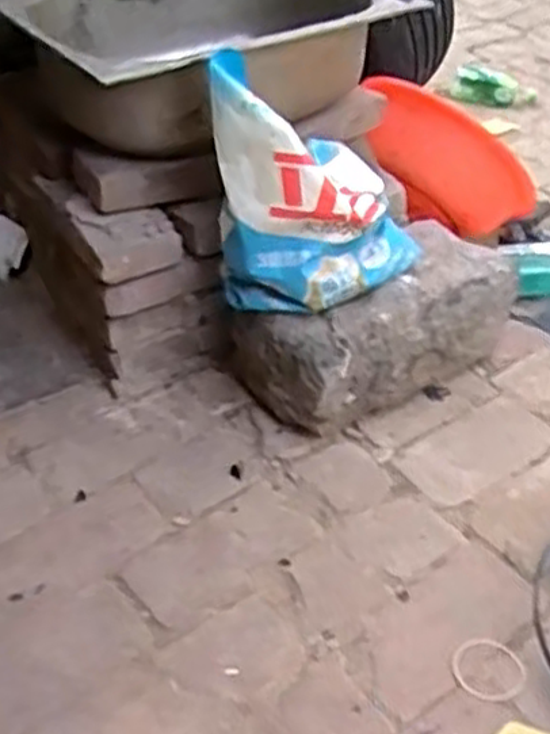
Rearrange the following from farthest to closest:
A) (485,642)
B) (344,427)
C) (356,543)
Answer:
(344,427) > (356,543) > (485,642)

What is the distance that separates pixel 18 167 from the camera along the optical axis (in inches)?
52.25

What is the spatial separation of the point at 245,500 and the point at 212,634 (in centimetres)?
19.5

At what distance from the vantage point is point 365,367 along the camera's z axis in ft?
3.73

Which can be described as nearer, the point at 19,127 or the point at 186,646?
the point at 186,646

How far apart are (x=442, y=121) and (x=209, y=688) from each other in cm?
91.7

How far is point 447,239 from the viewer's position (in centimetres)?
129.3

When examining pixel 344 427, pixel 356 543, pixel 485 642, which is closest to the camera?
pixel 485 642

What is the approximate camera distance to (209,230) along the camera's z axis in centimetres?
116.5

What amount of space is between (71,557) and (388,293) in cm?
51.2

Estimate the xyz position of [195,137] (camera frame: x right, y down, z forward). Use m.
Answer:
(-0.100, -0.288, 1.102)

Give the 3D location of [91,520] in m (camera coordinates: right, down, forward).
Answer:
(-0.222, 0.185, 1.099)

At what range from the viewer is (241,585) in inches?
40.55

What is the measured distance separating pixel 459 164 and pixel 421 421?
441mm

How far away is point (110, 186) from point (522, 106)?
1.30 meters

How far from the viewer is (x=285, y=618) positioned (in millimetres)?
1005

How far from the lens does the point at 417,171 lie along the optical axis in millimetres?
1375

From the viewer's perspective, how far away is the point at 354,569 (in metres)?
1.05

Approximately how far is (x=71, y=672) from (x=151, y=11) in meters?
0.90

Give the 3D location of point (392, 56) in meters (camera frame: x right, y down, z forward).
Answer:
(0.202, -0.535, 1.494)

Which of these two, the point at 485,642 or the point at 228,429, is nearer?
the point at 485,642

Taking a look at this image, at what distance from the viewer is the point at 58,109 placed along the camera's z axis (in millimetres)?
1171

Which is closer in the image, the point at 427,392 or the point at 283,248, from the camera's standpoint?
the point at 283,248
